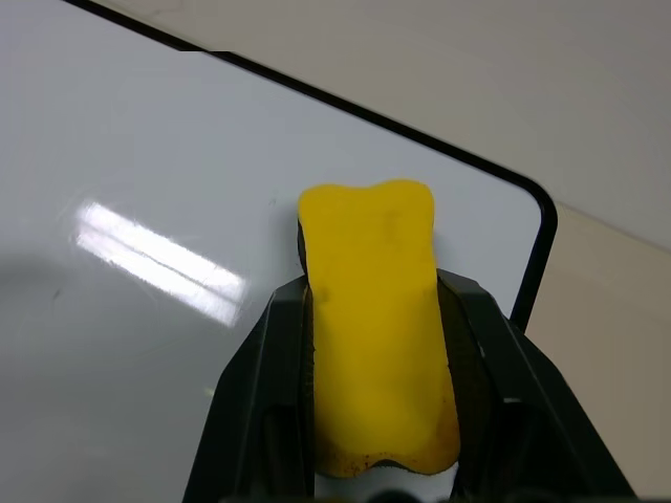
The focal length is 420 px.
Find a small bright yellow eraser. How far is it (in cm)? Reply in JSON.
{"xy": [385, 408], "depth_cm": 8.4}
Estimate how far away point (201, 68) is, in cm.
13.8
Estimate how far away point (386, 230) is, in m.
0.101
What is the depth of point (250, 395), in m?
0.063
